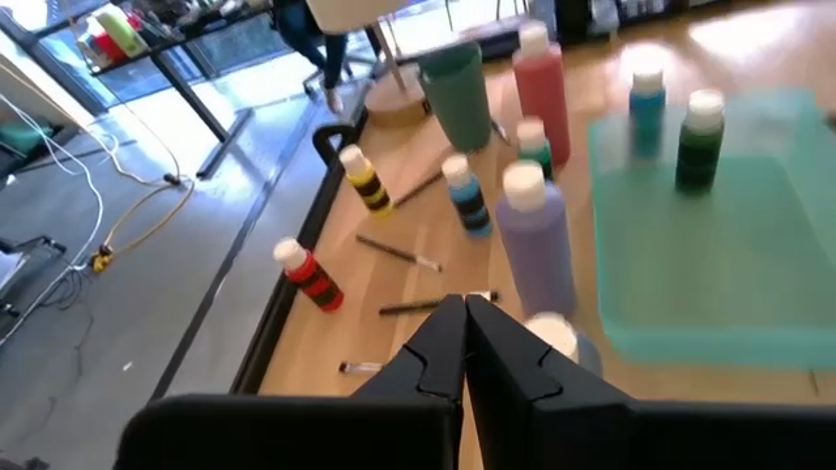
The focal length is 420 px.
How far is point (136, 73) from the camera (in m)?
3.860
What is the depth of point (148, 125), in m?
3.550
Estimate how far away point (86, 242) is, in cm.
271.0
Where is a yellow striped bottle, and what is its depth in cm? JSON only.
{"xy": [361, 175], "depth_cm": 51.1}
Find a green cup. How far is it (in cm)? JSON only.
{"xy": [451, 77], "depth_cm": 49.7}
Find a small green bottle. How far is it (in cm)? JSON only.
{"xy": [532, 150], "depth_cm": 42.4}
